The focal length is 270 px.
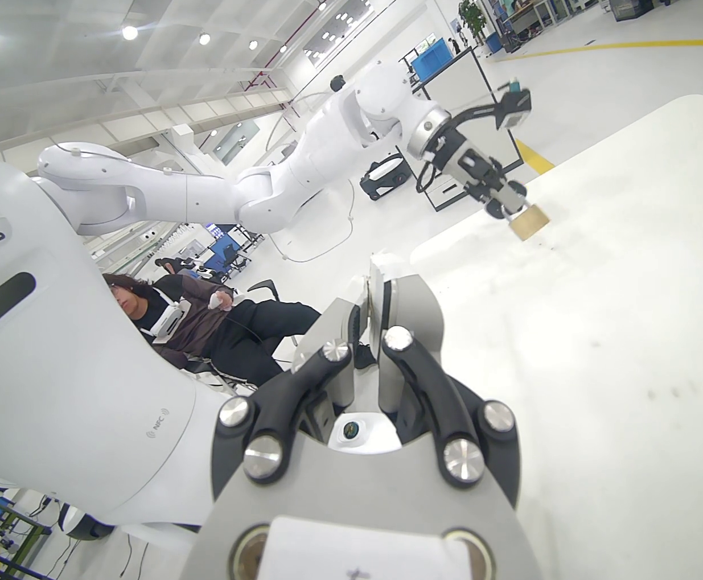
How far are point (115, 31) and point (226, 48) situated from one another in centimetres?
203.2

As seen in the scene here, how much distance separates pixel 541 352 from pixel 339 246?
9.342ft

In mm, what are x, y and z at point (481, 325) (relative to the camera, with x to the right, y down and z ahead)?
(188, 50, 385)

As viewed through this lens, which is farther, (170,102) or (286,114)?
(286,114)

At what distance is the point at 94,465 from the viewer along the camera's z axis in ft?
1.005

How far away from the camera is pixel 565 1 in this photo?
12.149 feet

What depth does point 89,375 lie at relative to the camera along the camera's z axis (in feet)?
1.003

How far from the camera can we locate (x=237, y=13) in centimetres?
368.4

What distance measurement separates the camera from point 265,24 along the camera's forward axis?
13.954 feet

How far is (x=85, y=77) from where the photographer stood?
2.767m

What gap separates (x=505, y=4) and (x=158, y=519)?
23.045ft

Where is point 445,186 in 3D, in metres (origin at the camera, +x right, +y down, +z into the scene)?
(0.841, -0.913, 2.310)

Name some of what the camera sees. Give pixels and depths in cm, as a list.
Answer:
- lock [530,219]: 41.1 cm

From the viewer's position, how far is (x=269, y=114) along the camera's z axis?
501.1 cm

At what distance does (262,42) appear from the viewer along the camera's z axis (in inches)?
183.71

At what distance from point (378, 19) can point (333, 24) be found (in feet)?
2.807

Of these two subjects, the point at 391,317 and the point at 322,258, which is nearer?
the point at 391,317

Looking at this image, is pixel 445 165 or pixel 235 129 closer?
pixel 445 165
